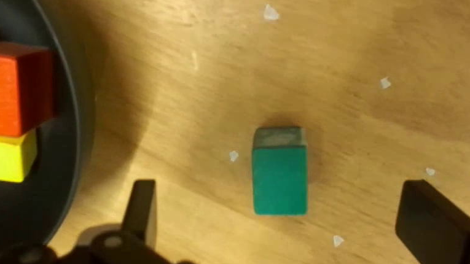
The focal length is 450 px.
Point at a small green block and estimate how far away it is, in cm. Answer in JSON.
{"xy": [279, 177], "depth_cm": 20.0}
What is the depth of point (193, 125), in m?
0.23
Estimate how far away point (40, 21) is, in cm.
22.3
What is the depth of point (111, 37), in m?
0.23
